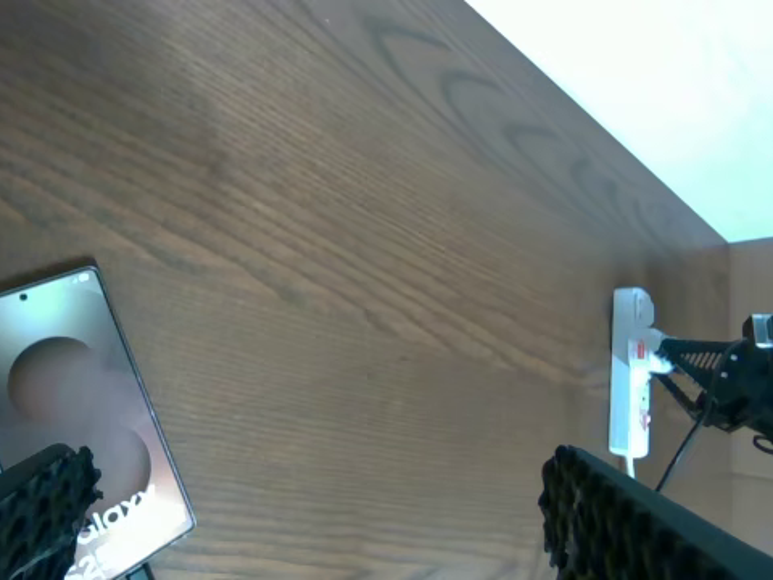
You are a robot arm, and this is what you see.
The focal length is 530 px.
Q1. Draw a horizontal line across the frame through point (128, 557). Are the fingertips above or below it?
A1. Above

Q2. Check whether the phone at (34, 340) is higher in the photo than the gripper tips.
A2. Yes

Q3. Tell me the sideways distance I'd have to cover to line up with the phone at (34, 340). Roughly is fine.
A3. Left by 146 mm

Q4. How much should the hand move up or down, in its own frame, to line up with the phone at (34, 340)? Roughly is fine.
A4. Down by 68 mm

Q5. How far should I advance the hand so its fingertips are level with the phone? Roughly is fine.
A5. 157 mm

